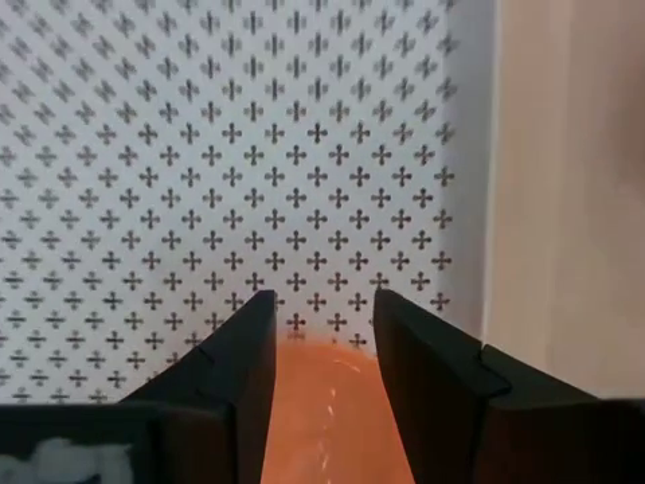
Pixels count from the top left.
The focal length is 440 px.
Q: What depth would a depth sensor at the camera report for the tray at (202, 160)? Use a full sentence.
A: The tray at (202, 160) appears at a camera distance of 163 millimetres.
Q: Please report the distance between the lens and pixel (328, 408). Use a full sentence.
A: From the lens, pixel (328, 408) is about 170 millimetres away.
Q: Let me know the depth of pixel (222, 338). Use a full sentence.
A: Pixel (222, 338) sits 77 millimetres from the camera.
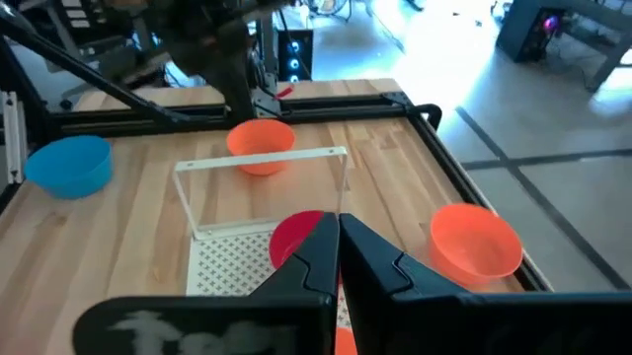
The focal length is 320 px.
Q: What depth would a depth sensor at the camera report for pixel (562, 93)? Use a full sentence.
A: Pixel (562, 93) appears at a camera distance of 2691 millimetres.
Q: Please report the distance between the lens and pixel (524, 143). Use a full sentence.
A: From the lens, pixel (524, 143) is about 2153 millimetres away.
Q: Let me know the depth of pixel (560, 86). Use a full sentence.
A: Pixel (560, 86) sits 2779 millimetres from the camera.
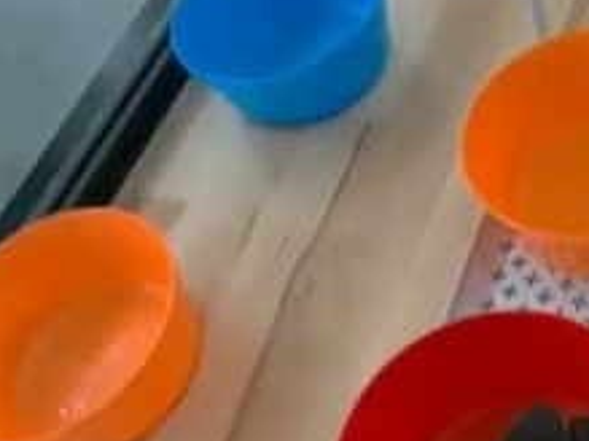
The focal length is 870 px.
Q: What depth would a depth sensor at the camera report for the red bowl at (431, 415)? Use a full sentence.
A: The red bowl at (431, 415) appears at a camera distance of 333 millimetres.
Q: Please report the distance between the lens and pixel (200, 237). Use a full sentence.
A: From the lens, pixel (200, 237) is about 468 millimetres away.
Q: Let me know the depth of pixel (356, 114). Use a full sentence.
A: Pixel (356, 114) sits 477 millimetres from the camera.
